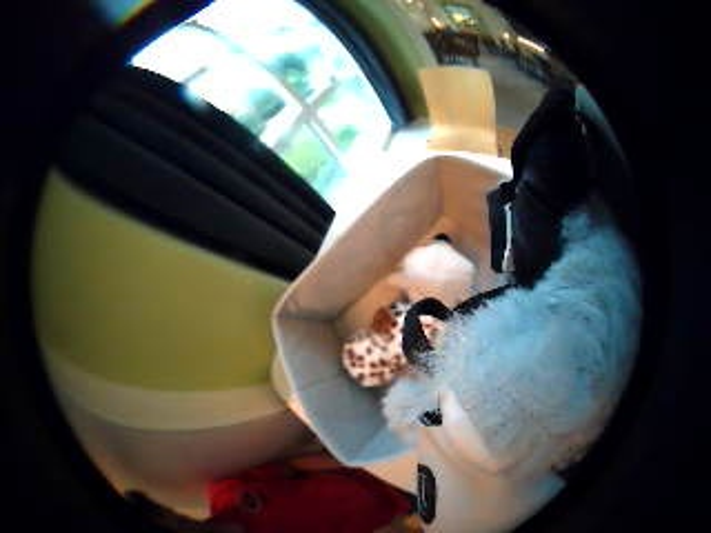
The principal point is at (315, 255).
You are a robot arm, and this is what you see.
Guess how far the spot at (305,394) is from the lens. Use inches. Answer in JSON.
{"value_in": 6.6}
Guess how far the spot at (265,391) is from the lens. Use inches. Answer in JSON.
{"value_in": 15.7}
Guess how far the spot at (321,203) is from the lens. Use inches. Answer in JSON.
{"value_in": 27.8}
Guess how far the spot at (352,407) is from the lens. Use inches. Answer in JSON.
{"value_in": 7.1}
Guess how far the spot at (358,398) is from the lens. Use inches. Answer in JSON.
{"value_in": 7.8}
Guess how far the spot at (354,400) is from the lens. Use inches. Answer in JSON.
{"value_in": 7.6}
